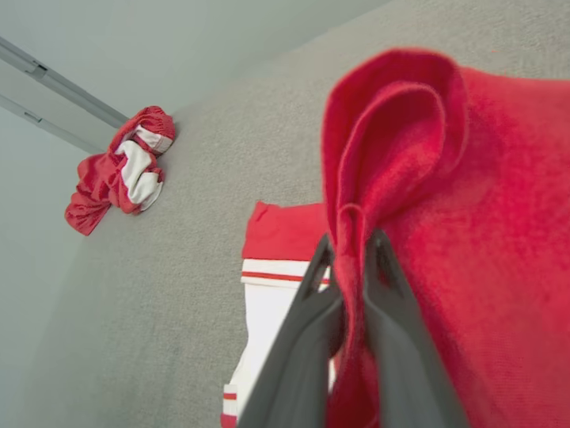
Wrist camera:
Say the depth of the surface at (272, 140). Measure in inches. 14.7
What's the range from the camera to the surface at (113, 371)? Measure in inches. 15.5
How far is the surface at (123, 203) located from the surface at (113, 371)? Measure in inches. 7.6
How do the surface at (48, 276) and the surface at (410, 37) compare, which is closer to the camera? surface at (410, 37)
